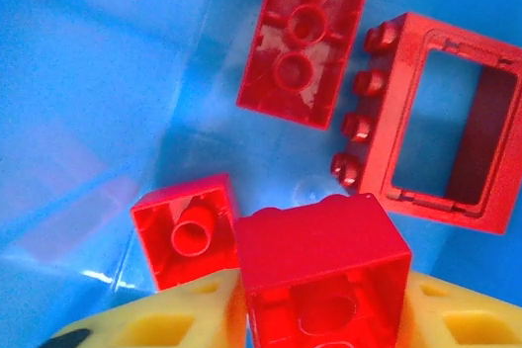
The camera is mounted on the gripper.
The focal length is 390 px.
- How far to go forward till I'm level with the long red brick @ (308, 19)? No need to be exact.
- approx. 0.06 m
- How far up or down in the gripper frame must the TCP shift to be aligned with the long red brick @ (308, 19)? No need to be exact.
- 0.05 m up
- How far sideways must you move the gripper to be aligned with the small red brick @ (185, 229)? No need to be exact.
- 0.04 m left
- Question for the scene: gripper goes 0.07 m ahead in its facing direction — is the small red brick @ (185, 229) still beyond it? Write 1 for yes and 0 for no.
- 0
